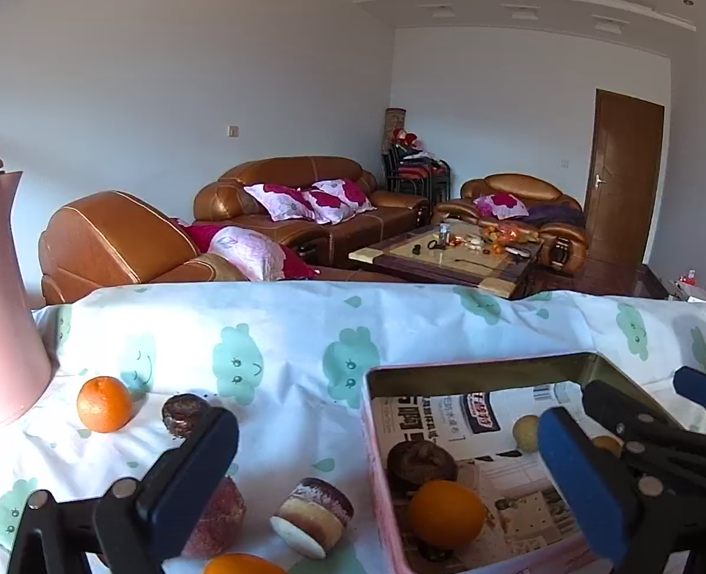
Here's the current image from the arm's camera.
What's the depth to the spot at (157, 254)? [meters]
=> 1.005 m
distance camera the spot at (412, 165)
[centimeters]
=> 397.5 cm
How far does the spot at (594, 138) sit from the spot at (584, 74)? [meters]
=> 0.821 m
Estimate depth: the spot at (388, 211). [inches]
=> 128.0 in
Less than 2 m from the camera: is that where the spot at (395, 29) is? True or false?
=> false
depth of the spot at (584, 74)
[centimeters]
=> 304.3 cm
